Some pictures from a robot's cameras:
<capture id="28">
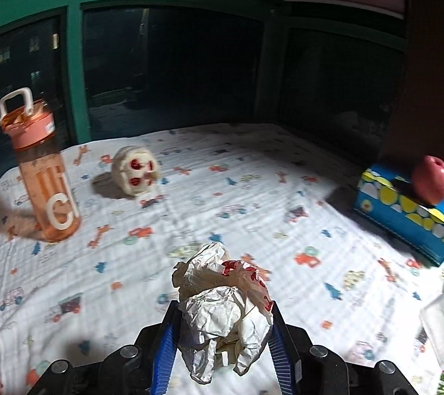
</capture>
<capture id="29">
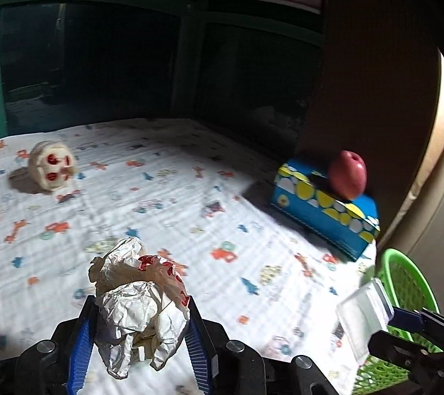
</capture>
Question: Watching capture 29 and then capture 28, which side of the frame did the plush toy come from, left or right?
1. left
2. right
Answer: 1.

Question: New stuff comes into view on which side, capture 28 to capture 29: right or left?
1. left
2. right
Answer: 2.

